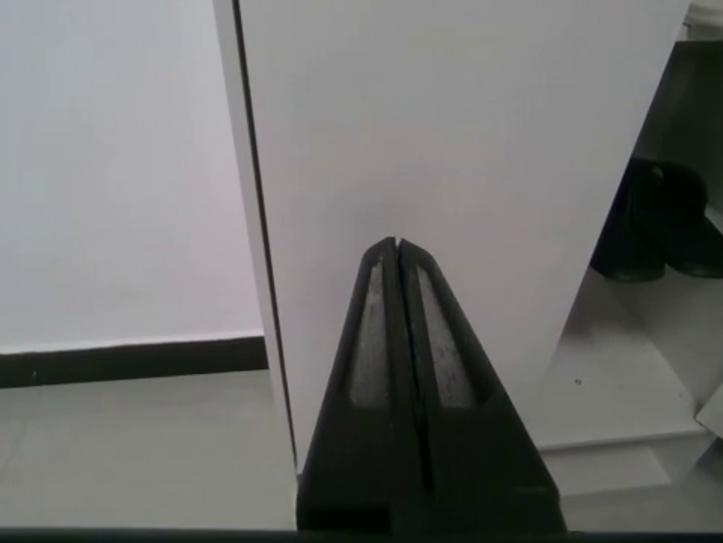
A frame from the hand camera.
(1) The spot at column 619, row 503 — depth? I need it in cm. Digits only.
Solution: 62.0
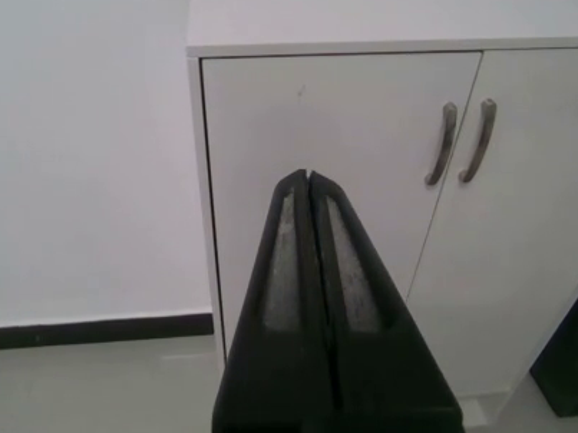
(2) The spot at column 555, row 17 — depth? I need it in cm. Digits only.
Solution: 43.0
